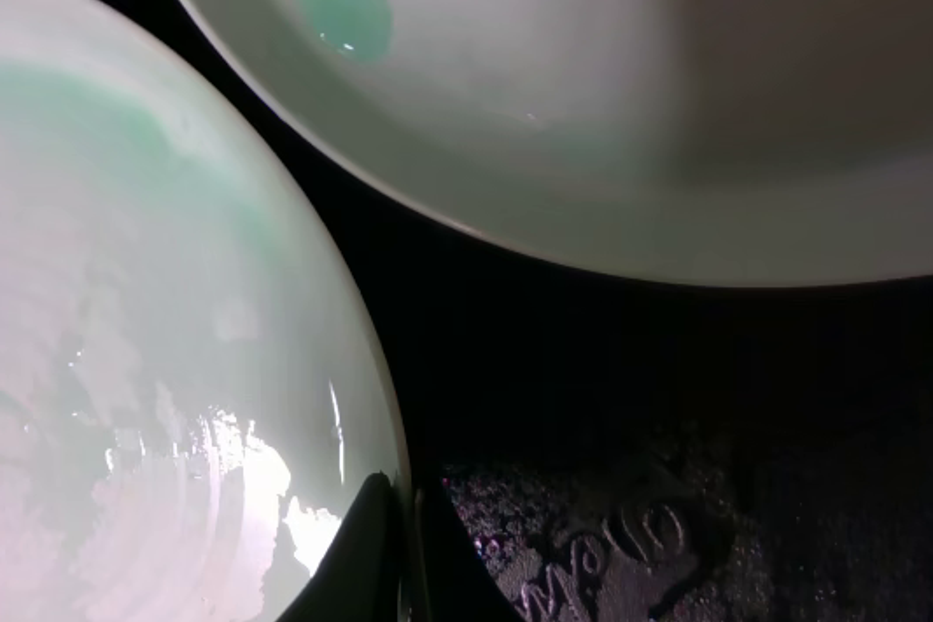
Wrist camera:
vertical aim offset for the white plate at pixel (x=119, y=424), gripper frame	0.005 metres up
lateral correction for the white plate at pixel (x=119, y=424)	Left
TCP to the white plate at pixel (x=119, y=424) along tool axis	0.019 metres
